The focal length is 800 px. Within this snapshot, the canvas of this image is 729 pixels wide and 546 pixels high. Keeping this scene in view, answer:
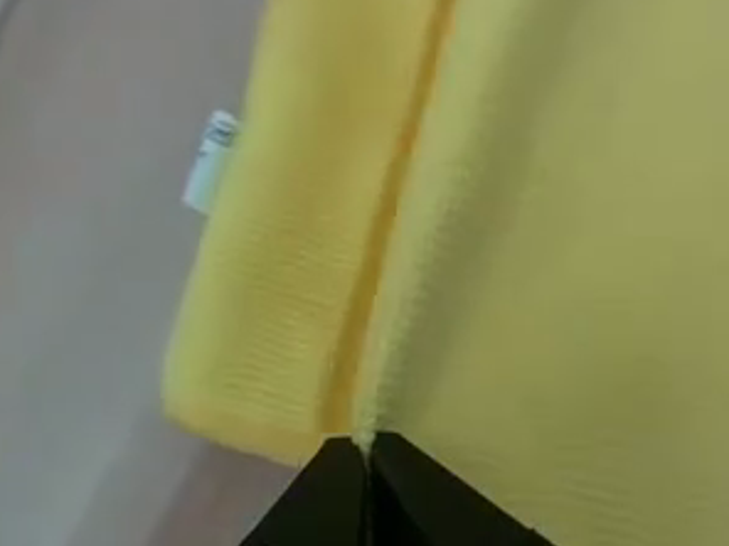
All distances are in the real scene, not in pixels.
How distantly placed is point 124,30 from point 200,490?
0.107 m

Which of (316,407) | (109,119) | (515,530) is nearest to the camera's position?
(515,530)

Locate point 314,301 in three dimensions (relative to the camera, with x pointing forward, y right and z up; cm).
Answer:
(15.1, -1.0, -0.6)

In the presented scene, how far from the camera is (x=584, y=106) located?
0.156 metres

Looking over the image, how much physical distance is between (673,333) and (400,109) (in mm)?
65

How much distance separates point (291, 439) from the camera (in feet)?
0.481

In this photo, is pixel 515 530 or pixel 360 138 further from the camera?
pixel 360 138

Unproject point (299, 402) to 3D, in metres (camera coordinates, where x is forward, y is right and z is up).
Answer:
(0.148, -0.012, -0.024)

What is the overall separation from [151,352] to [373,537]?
98mm

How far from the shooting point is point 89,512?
167mm

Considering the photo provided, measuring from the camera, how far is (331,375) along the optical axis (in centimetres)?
14.8

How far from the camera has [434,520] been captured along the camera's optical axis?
0.077 m

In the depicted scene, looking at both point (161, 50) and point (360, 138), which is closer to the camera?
point (360, 138)

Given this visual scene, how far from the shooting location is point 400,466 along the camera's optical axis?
0.093 meters

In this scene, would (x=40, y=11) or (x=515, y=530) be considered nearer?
(x=515, y=530)

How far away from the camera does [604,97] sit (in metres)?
0.156

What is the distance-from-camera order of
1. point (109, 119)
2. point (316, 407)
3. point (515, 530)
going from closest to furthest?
point (515, 530)
point (316, 407)
point (109, 119)

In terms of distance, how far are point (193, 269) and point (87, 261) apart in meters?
0.026

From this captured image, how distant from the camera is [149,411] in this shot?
0.169 metres

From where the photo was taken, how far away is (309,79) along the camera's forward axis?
159mm

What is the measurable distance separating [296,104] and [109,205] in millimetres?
52

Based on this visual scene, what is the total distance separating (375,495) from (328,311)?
6.5 cm

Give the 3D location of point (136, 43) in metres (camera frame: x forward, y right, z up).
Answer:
(0.185, -0.053, 0.053)
